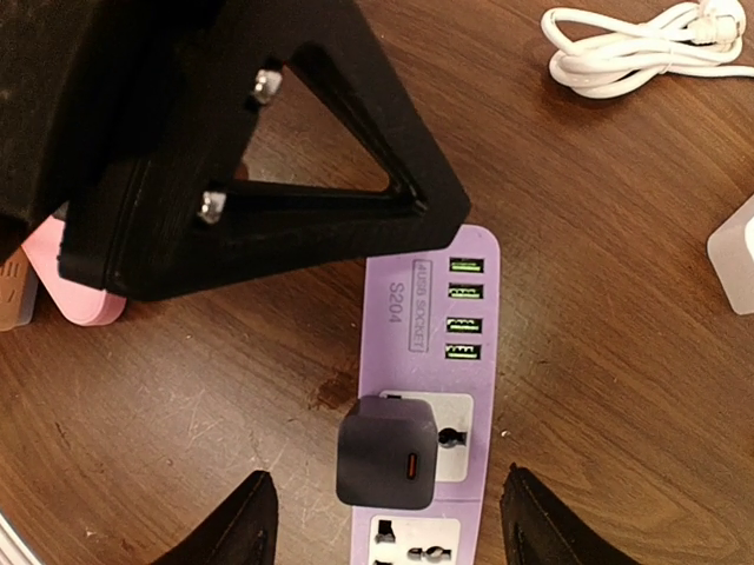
Give the straight-line distance between the pink charger and the tool tip. Report lengths in mm. Answer in JSON. Answer: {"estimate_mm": 156}
In the end effector frame, what up/down move lines me up with the plug @ x=389, y=434 in mm? Answer in JSON. Use signs: + is up. Answer: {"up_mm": 7}
How far forward, along the gripper's axis, is the plug @ x=389, y=434 from the tips of the jaws in mm? Answer in JSON. Answer: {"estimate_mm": 15}
